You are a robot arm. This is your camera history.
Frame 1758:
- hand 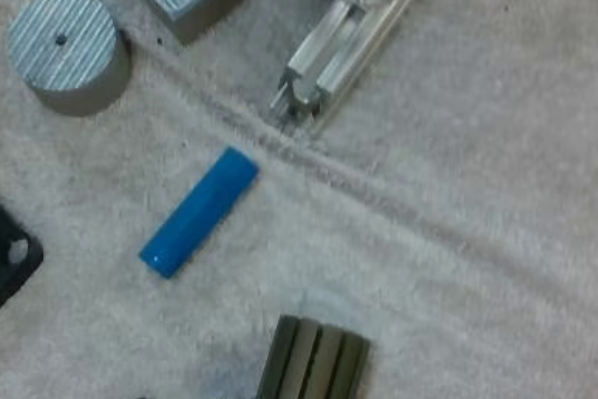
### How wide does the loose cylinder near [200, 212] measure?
0.019 meters

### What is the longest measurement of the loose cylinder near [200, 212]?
0.066 meters

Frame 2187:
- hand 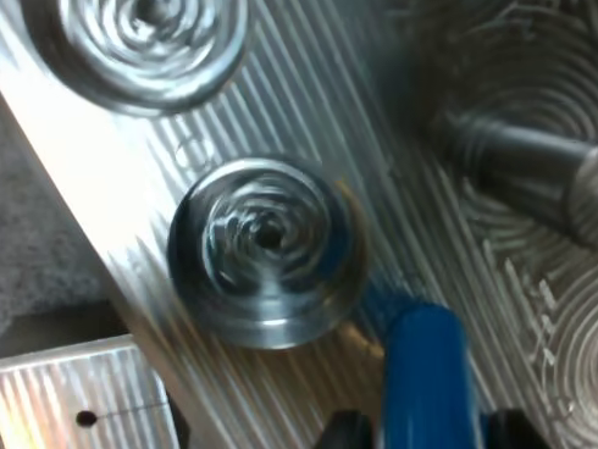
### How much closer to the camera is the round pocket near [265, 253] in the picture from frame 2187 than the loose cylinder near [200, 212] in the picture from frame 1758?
0.258 meters

